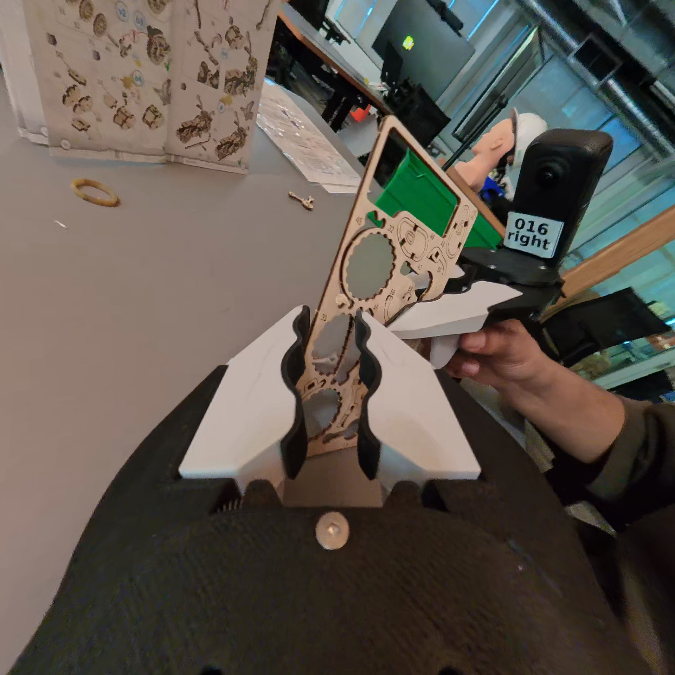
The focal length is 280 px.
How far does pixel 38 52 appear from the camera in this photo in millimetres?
141

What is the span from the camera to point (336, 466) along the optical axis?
17.6 centimetres

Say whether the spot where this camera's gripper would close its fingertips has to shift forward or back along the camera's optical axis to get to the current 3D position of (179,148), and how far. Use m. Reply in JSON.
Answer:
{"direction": "forward", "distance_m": 0.083}

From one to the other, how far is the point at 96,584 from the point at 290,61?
4.101 meters

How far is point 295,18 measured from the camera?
1.834 m

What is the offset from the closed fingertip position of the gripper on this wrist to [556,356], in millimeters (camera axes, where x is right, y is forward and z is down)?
(1464, 1742, 140)

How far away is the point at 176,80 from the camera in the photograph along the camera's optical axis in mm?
207

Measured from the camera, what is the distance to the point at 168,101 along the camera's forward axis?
0.689ft

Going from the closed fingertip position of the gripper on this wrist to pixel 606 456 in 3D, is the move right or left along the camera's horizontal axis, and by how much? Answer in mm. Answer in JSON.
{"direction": "right", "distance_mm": 308}

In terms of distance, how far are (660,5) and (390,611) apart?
5298 mm

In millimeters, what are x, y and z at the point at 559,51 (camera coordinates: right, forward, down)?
(3396, 4325, -4363)

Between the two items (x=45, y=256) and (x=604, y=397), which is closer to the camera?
(x=45, y=256)

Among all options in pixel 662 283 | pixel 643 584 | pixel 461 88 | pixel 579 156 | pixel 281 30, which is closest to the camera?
pixel 579 156

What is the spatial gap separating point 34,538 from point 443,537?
128mm

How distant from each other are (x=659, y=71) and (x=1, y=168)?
5752 millimetres

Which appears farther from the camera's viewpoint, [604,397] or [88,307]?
[604,397]

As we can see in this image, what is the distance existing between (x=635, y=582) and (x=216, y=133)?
0.523 meters

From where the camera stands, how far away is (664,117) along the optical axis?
148.55 inches

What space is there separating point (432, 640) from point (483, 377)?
25.9cm

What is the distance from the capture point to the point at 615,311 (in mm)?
1882

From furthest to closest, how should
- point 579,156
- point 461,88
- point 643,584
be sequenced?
point 461,88 > point 643,584 > point 579,156

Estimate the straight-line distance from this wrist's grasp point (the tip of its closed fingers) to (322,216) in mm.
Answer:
254

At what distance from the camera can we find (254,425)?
7.4 centimetres

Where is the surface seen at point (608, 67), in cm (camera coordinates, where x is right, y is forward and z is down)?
(385.8, 402.8, -383.8)

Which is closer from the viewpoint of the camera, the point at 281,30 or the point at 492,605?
the point at 492,605

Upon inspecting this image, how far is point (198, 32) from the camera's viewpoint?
0.202 meters

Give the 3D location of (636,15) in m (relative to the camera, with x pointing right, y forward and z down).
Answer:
(3.245, 3.074, -3.490)
